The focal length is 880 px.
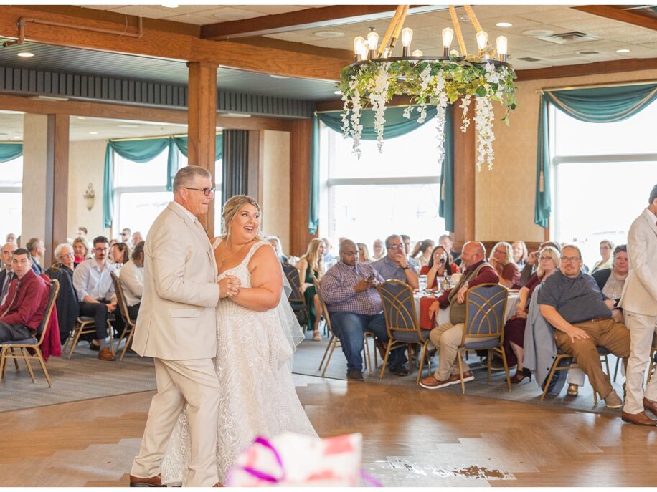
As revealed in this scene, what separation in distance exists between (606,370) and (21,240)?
31.7 ft

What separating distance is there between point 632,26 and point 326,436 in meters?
5.97

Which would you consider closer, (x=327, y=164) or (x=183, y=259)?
(x=183, y=259)

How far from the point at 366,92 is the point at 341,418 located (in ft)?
7.68

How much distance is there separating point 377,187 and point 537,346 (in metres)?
8.78

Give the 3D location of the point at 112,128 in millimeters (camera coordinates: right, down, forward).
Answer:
(-4538, -2468, 18358)

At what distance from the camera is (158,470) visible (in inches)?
178

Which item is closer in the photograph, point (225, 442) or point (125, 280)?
point (225, 442)

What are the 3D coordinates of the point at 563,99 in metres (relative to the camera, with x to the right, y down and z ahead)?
(3.29, -2.05, 12.29)

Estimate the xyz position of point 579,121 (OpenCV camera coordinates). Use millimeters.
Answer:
(3584, -1784, 12558)

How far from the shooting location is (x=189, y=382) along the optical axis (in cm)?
426

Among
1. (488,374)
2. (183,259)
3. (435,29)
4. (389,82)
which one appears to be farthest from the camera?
(435,29)

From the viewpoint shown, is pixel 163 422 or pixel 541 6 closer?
pixel 163 422

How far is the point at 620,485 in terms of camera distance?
481 centimetres

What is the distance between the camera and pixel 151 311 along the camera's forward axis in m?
4.24

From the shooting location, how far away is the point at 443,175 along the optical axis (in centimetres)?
1356

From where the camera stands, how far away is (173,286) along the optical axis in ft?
13.5

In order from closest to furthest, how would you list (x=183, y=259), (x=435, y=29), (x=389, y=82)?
(x=183, y=259), (x=389, y=82), (x=435, y=29)

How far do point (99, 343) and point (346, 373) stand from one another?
2928 mm

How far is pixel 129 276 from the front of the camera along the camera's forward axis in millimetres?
9001

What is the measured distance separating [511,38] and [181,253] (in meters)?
6.83

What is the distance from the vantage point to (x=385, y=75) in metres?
5.44

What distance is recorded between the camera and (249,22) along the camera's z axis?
8815 mm
